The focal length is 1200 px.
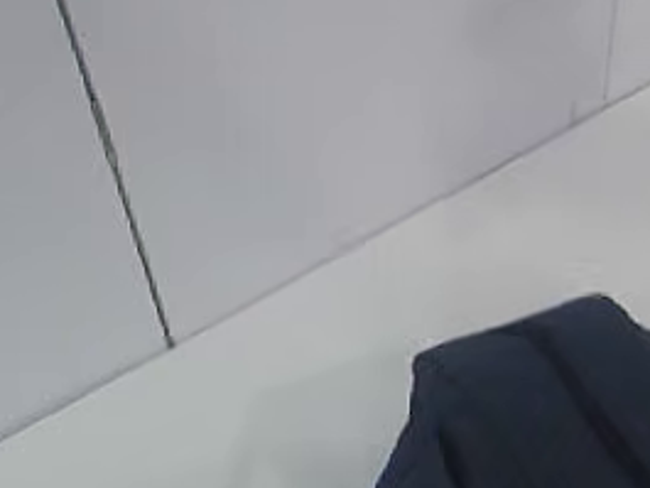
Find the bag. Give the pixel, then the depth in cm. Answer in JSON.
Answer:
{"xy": [614, 447], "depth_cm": 51.1}

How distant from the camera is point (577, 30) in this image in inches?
34.98

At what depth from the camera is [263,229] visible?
2.651 ft

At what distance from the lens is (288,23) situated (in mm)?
719

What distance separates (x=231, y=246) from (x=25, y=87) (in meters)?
0.200

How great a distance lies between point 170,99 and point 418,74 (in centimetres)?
18.7

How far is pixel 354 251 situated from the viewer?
2.871ft

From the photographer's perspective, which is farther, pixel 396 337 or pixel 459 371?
pixel 396 337

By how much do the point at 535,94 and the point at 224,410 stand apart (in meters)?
0.336

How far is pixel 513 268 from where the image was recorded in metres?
0.848

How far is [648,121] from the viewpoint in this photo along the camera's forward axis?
94.9cm

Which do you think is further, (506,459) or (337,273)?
(337,273)

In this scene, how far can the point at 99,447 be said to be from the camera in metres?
0.770

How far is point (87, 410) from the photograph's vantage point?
31.16 inches

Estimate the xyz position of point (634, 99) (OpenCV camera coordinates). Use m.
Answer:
(0.250, -0.118, 0.970)

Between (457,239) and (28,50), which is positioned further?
(457,239)

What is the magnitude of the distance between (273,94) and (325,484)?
0.239 metres

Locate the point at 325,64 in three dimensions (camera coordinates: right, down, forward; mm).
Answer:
(1, -110, 757)
